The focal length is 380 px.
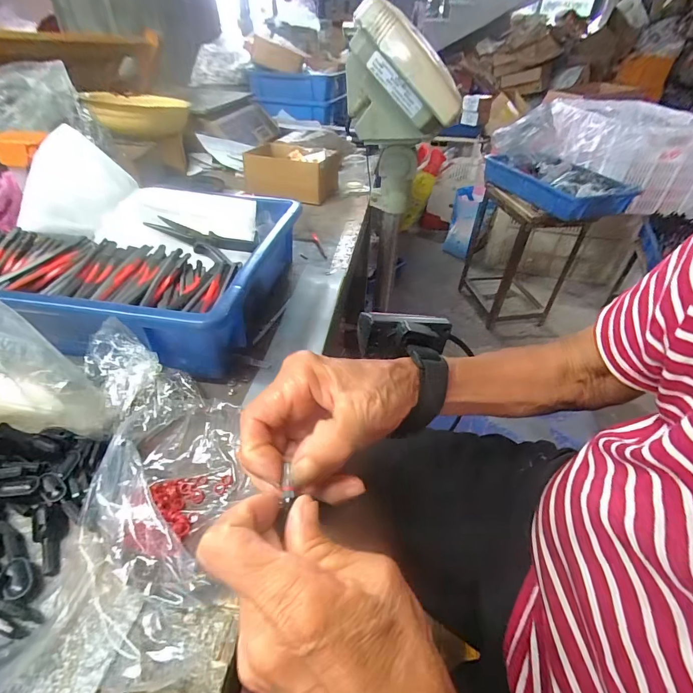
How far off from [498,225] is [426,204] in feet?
1.455

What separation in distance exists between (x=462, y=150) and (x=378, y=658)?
2.575m

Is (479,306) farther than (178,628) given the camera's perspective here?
Yes

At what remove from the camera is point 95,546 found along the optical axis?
0.217 metres

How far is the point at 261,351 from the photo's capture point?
14.83 inches

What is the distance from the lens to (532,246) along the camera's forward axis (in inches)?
68.03

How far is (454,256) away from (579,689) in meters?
1.816

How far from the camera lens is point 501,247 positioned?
5.869ft

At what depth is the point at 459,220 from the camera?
6.298ft

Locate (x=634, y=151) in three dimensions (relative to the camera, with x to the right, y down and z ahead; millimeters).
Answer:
(942, -636, 1243)

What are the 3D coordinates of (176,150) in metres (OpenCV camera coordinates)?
(-0.340, -0.391, 0.758)

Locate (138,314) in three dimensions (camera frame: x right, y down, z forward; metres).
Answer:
(-0.157, -0.024, 0.287)

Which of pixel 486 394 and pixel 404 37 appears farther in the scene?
pixel 404 37

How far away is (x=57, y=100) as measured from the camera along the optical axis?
0.570m

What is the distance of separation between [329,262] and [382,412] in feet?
1.174

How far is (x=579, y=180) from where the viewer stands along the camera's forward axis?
1.121 m

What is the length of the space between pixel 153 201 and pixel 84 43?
0.711 meters

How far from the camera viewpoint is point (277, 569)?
135mm

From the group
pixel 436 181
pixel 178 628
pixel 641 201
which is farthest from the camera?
pixel 436 181

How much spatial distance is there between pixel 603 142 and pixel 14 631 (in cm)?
175.0

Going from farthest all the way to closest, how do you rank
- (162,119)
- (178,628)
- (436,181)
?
1. (436,181)
2. (162,119)
3. (178,628)

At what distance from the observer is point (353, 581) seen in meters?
0.154

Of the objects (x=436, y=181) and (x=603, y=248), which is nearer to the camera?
(x=603, y=248)
